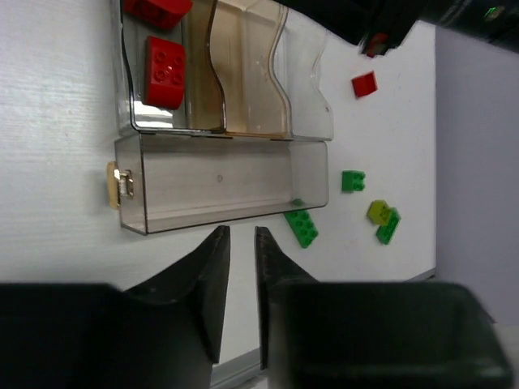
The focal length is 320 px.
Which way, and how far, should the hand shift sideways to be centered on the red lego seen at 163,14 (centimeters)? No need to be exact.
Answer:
left: 8 cm
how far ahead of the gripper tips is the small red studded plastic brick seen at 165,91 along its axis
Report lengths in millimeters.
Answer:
174 mm
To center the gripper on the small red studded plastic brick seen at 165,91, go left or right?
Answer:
left
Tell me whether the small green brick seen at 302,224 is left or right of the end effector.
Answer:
right
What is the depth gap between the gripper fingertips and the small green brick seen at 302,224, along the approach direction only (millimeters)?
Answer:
160 mm
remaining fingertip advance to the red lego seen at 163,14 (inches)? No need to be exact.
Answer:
9 in
